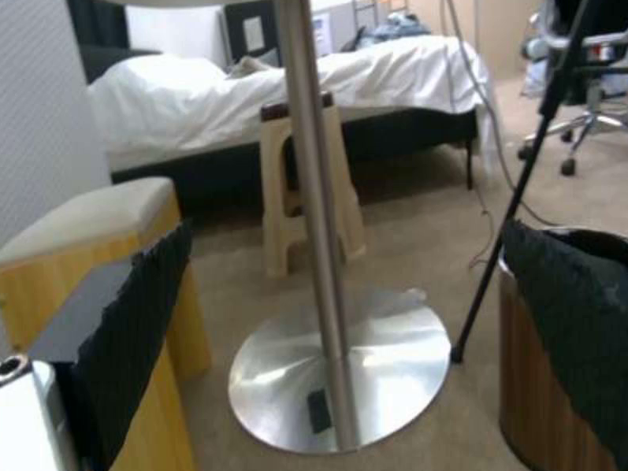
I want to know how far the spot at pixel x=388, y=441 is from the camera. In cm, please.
74 centimeters.
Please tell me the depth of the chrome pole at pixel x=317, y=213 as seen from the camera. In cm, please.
85 centimeters.
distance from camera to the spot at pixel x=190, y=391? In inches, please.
38 inches.
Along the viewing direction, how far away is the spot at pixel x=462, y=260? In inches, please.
49 inches.
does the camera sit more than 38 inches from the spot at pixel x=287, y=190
Yes.
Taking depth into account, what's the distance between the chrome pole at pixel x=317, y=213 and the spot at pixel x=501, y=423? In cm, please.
48 centimeters.
